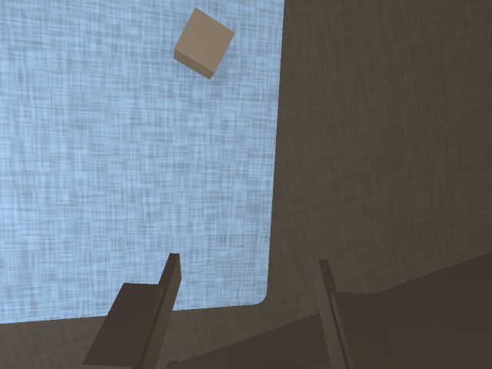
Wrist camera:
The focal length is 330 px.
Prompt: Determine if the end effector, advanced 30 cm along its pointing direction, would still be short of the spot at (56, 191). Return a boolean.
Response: false

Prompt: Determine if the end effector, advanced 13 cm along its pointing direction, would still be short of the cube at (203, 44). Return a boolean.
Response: true

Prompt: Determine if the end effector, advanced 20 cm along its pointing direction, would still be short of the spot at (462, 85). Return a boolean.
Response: true

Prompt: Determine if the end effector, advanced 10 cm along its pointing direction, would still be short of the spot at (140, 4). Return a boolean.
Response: true

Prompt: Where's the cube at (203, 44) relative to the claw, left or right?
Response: left

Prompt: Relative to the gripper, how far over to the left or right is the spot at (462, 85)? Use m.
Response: 0.254 right

